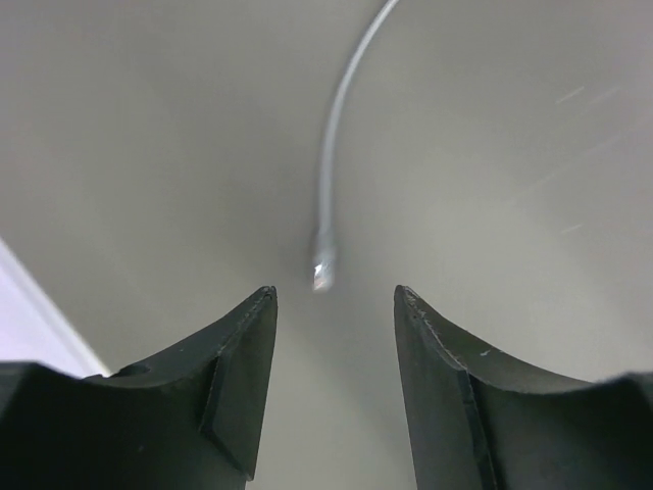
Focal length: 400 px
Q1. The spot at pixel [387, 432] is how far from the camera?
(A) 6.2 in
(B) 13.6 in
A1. (B) 13.6 in

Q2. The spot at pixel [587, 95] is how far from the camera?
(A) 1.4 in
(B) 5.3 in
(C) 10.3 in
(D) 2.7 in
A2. (C) 10.3 in

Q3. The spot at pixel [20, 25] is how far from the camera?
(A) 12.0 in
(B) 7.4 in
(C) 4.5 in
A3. (A) 12.0 in

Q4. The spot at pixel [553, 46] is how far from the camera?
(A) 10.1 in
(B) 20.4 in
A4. (A) 10.1 in

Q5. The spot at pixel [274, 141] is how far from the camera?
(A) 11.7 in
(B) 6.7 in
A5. (A) 11.7 in

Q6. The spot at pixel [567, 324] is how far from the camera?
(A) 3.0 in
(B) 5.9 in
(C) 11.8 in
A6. (C) 11.8 in

